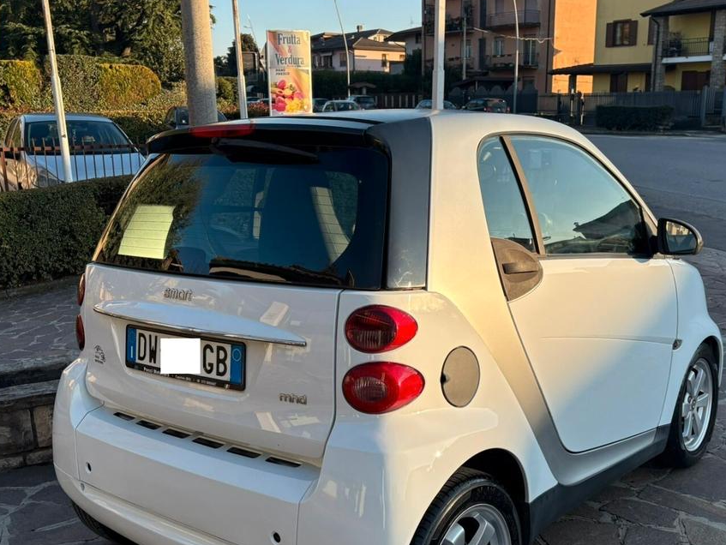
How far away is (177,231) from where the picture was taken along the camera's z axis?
306 centimetres

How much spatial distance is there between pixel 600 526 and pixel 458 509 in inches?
61.9

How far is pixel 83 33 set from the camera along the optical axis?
138 ft

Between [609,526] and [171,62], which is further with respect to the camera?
[171,62]

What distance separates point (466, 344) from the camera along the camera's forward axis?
2.64 meters

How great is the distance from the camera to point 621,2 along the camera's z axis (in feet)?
194

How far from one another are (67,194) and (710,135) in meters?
36.0

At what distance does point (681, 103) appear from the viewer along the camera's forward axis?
45.8m

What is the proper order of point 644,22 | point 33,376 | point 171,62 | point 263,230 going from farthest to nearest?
point 644,22, point 171,62, point 33,376, point 263,230

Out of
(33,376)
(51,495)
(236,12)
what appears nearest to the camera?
(51,495)

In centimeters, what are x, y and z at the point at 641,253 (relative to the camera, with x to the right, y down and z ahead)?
(131, -9, 378)

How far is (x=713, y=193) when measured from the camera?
54.6 ft

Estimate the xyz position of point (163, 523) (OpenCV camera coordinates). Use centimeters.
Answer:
(-69, 87, 281)

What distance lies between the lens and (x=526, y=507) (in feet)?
9.57

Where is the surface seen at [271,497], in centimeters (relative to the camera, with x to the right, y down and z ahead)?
(-28, 69, 246)

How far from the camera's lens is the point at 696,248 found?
4046 millimetres

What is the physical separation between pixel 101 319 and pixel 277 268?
905mm

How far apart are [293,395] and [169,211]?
3.33 ft

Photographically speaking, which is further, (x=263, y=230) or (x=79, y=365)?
(x=79, y=365)

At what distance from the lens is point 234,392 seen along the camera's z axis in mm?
2656

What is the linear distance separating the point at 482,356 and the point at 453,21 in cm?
7235

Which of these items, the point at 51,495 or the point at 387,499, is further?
the point at 51,495

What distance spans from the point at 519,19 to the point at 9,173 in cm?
5944
